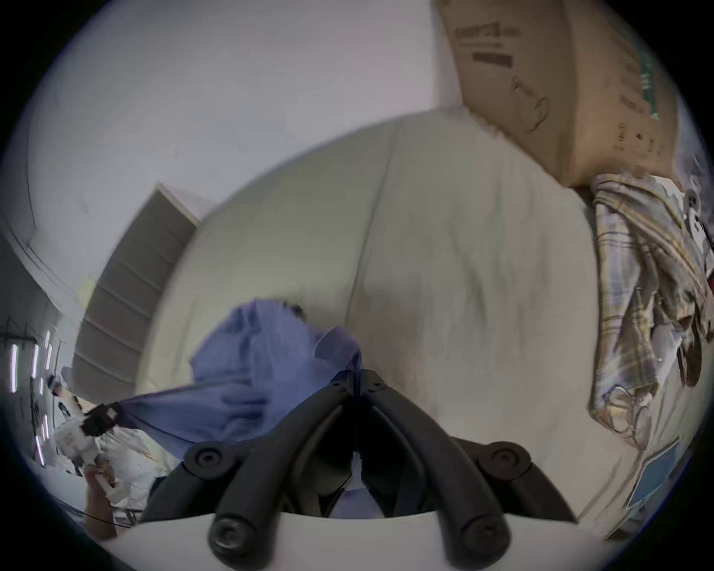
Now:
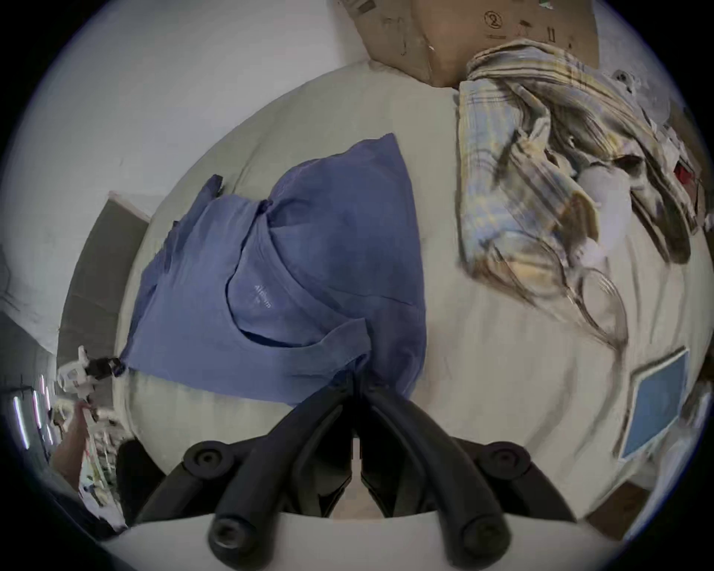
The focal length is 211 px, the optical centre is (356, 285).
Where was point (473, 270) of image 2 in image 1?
[594, 413]
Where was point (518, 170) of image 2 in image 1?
[634, 341]
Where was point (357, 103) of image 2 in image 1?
[496, 188]
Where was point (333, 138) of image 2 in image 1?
[491, 240]
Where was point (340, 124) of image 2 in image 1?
[491, 218]
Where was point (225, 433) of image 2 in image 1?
[370, 530]
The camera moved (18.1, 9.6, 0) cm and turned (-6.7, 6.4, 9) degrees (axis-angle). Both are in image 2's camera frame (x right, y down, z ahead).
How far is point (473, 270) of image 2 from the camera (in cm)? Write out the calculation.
In image 1: (594, 413)
Lens distortion: too large to triangulate
Depth by eye ~ 13.9 cm
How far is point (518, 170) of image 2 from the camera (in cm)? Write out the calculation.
In image 1: (634, 341)
Lens distortion: too large to triangulate
Depth by eye ~ 12.0 cm
